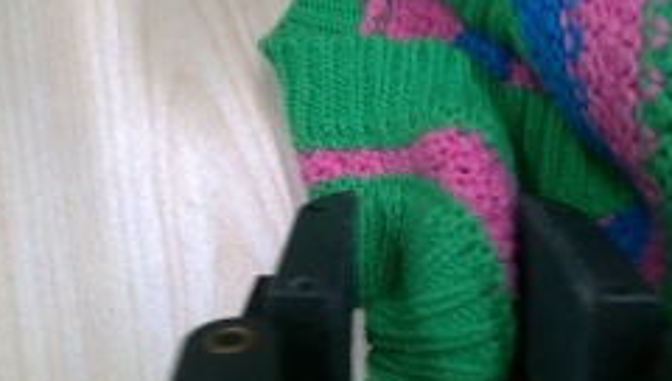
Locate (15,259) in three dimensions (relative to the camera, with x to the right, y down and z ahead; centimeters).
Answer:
(-7.3, 1.6, 14.4)

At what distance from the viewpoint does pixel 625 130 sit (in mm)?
74

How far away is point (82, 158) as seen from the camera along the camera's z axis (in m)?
0.15

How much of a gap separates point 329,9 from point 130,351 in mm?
85

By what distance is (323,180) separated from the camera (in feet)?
0.34

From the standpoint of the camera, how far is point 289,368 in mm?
70

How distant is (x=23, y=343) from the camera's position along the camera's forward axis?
0.14 meters

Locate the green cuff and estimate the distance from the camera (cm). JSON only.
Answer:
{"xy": [432, 281], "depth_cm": 8.1}

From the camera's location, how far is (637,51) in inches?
2.91

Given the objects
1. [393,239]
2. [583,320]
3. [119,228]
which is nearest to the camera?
[583,320]

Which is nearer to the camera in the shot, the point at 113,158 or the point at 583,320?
the point at 583,320

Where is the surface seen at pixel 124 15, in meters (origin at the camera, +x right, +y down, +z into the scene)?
(-0.053, -0.044, 0.158)

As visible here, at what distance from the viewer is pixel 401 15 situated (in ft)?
0.39

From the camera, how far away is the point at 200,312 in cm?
13.3

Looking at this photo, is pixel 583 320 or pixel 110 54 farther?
pixel 110 54

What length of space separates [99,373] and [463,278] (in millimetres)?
91

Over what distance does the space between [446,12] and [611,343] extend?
0.07 metres

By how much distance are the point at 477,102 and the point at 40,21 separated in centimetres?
12.3
